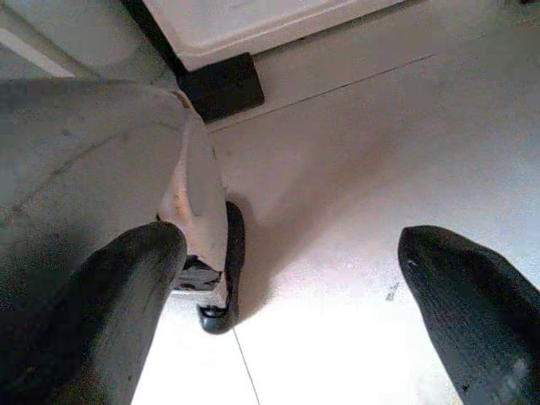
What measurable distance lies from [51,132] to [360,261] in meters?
0.467

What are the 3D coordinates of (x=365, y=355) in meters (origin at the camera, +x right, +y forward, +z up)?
(0.140, 0.501, -0.231)

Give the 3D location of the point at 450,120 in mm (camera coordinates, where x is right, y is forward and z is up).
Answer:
(271, 512, 119)

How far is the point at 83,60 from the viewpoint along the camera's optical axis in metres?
0.482

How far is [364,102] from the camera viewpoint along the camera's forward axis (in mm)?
521

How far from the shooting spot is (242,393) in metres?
0.508

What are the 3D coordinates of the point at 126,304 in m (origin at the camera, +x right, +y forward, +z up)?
(-0.028, 0.067, -0.021)

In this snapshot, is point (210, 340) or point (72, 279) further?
point (210, 340)

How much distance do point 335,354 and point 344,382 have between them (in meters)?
0.042

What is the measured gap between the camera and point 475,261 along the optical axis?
7.3cm

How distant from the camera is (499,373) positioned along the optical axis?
0.210ft

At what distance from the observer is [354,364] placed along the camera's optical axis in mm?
502

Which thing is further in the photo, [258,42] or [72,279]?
[258,42]

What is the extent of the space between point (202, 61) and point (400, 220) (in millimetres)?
364

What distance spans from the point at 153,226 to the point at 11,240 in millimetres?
30

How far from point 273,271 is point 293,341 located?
10.7cm

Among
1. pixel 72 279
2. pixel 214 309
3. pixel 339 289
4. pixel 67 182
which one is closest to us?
pixel 72 279

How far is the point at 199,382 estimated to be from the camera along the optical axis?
507 millimetres

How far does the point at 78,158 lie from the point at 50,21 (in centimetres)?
40.7

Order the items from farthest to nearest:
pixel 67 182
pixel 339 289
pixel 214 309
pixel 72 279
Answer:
pixel 339 289 > pixel 214 309 > pixel 67 182 > pixel 72 279

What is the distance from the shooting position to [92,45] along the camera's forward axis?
1.536 feet

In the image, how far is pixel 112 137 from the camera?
0.115 metres

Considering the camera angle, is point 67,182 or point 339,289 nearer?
point 67,182
